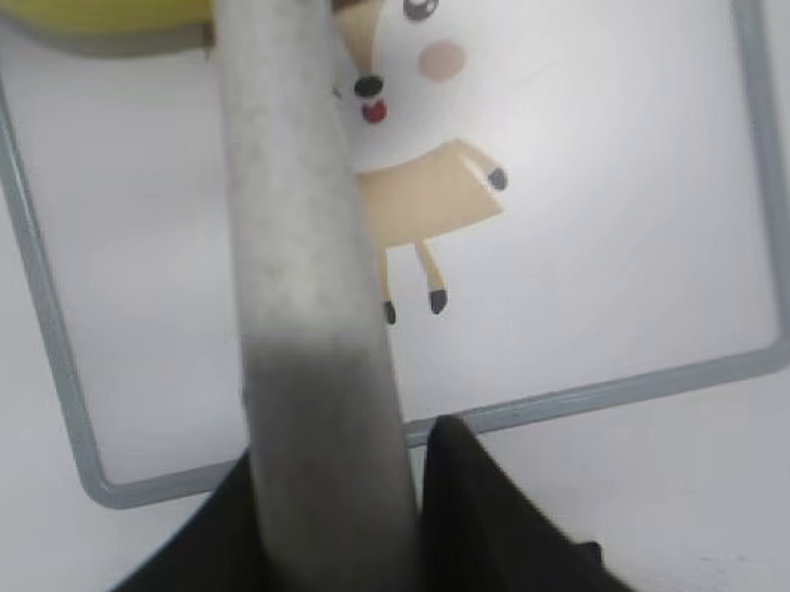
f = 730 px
<question>By how much, and which way, is the grey knife near (295, 223) off to the side of the gripper? [centimeters]</question>
<answer>left: 0.8 cm</answer>
<question>What's the camera depth reading for the grey knife near (295, 223)?
A. 3.9 cm B. 8.5 cm</question>
<answer>B. 8.5 cm</answer>
<question>What up/down adjustment of the end effector, in its own frame, centers it on the grey knife near (295, 223)?
A. down: 4.9 cm B. up: 4.9 cm</question>
<answer>B. up: 4.9 cm</answer>
